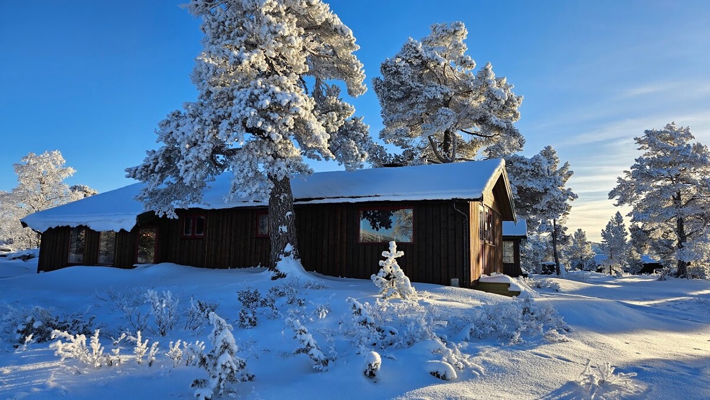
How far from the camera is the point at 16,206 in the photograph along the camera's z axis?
3291 centimetres

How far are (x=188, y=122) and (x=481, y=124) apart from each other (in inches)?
665

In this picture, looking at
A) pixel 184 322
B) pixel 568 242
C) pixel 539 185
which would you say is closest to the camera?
pixel 184 322

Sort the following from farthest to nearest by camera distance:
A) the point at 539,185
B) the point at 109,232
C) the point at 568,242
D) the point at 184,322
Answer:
1. the point at 568,242
2. the point at 539,185
3. the point at 109,232
4. the point at 184,322

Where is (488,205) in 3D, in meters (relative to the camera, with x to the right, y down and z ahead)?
(4.97, 0.21, 15.10)

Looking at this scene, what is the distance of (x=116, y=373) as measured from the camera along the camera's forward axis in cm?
397

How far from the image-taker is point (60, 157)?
114 feet

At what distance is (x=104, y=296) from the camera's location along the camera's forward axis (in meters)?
9.30

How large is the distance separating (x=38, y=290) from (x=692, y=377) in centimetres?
1434

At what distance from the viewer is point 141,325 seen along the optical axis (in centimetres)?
563

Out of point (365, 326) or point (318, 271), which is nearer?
point (365, 326)

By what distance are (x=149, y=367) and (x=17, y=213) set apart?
126 ft

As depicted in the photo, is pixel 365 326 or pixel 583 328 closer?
pixel 365 326

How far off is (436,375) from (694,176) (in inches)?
1228

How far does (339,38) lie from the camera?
1298 cm

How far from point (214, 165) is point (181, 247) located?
5.02 m

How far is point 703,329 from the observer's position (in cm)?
792

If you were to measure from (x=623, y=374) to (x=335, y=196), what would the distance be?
9.76 meters

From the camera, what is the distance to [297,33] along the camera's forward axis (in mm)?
12094

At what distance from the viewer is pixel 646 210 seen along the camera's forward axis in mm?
27094

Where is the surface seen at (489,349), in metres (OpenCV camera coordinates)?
(1.67, 1.86, 5.06)

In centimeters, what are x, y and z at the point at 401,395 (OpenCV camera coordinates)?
(43, 179, 372)

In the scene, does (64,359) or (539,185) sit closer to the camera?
(64,359)
